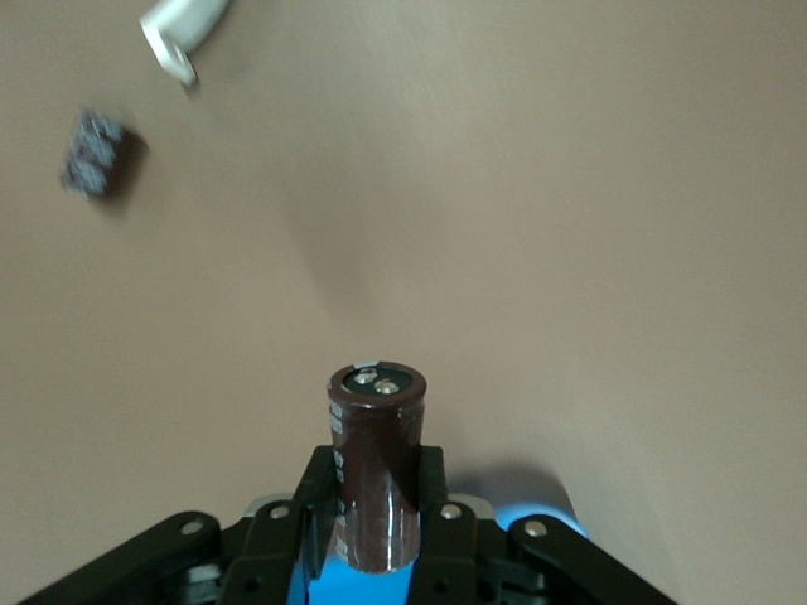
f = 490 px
Please tell me the depth of the dark brown capacitor at (376, 397) as seen from the camera. Roughly is fine. Write numbers in words.
Fourteen centimetres.
The dark brown capacitor at (376, 397) less wide than 4 centimetres?
Yes.
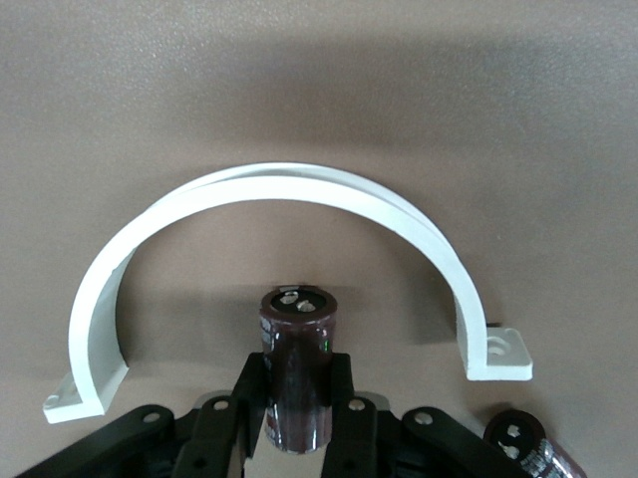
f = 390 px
Please tell me the depth of the white curved bracket as seen from the camera. Roughly is fine. Write numbers in words.
Fifteen centimetres.
The capacitor at (297, 313) less wide than 1 centimetre?
No.
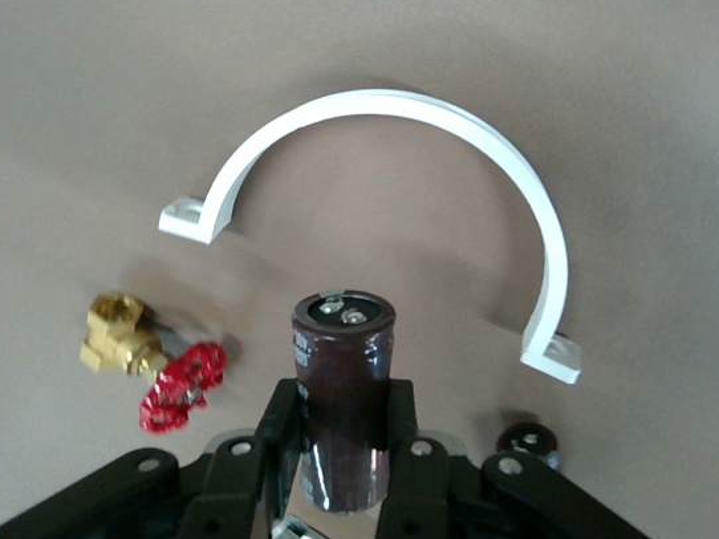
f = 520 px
Please tell me the depth of the dark brown capacitor as seen from the camera. Roughly is fine. Write numbers in words.
Fourteen centimetres.
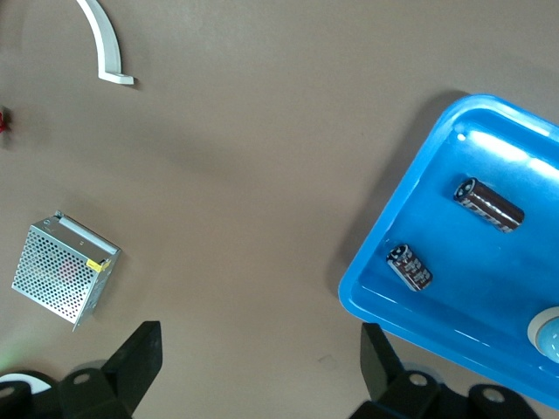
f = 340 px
Please tell me the depth of the dark brown capacitor at (472, 194) as seen from the camera. Roughly is fine. Write numbers in words.
Thirty-three centimetres.
